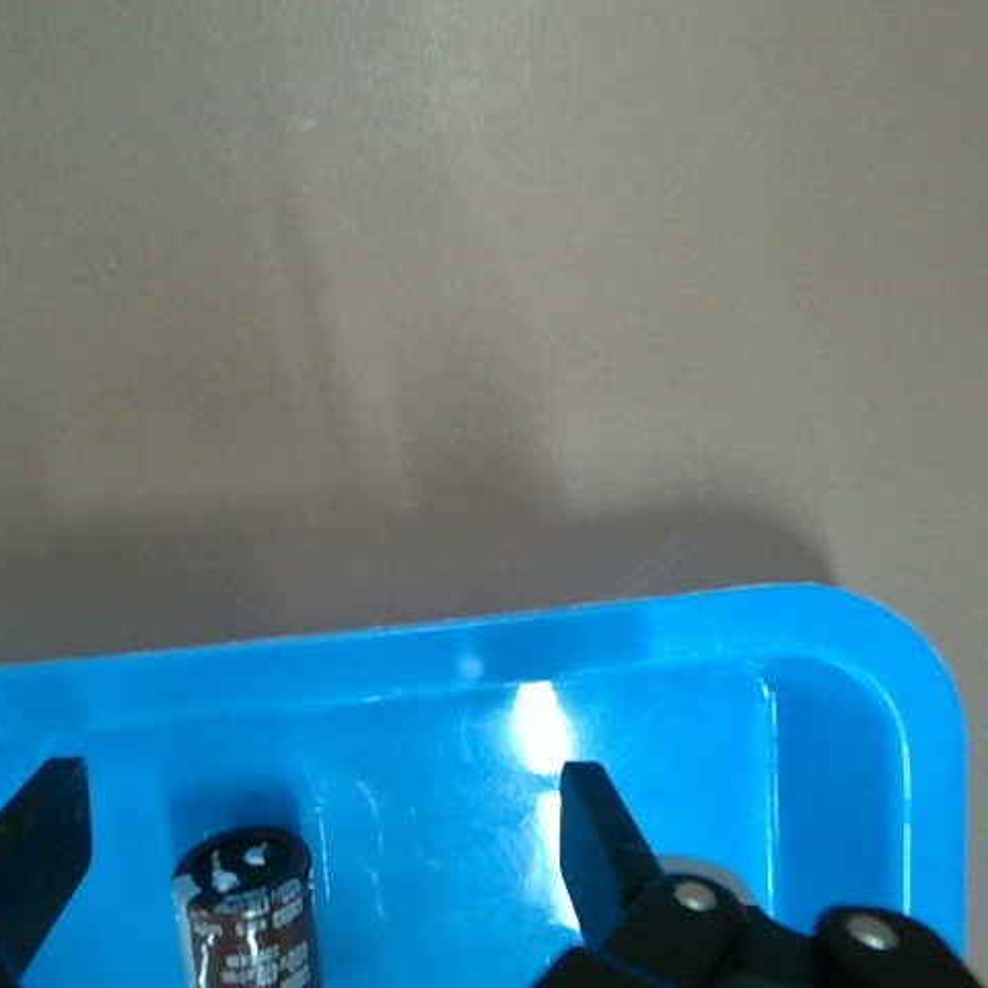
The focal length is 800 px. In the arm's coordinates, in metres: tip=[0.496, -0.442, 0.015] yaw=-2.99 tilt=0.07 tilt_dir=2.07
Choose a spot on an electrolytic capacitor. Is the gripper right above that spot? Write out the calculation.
Electrolytic capacitor: pixel (248, 919)
Where the gripper would land: (328, 756)
Error right in the picture ≈ -0.015 m
Error up in the picture ≈ -0.021 m
Picture right, in the arm's axes = (cos(yaw), sin(yaw)) = (cos(-2.99), sin(-2.99)) = (-0.989, -0.151)
Picture up, in the arm's axes = (-sin(yaw), cos(yaw)) = (0.151, -0.989)
Move = error right × picture right + error up × picture up = -0.015 × (-0.989, -0.151) + (-0.021) × (0.151, -0.989) = (0.012, 0.023) m
Goal = tip + move = (0.496, -0.442) + (0.012, 0.023) = (0.508, -0.419) m
Length of the move = √(0.012² + 0.023²) = 0.026 m
Lined up (within 0.02 m)? 0.026 ≥ 0.02, so no
